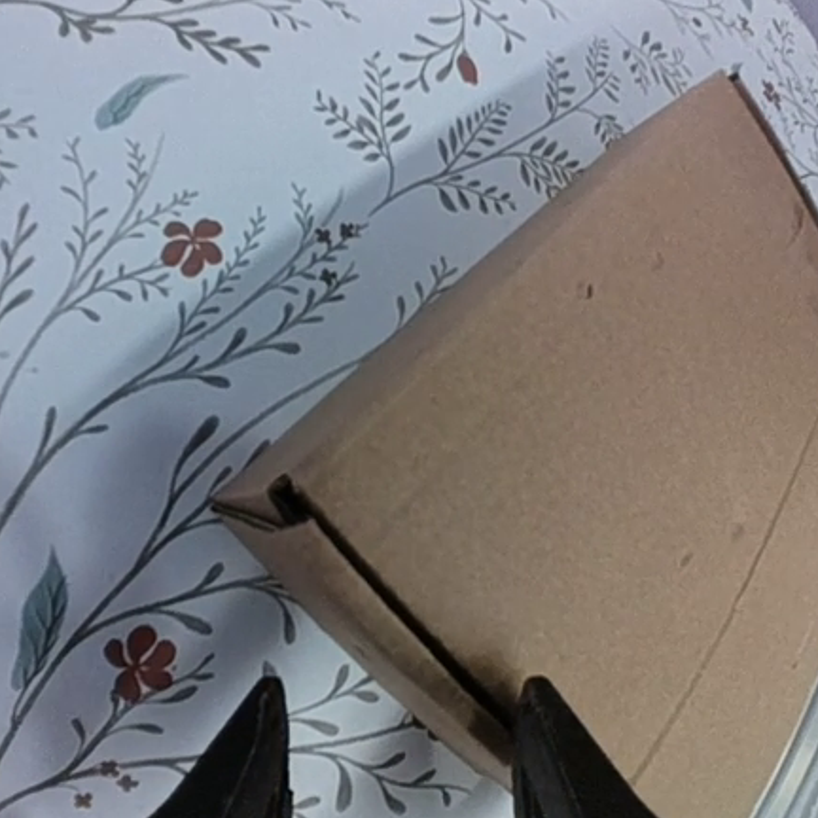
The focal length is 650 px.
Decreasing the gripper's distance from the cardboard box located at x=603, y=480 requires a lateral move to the right.
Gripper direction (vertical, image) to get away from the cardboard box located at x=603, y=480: down.
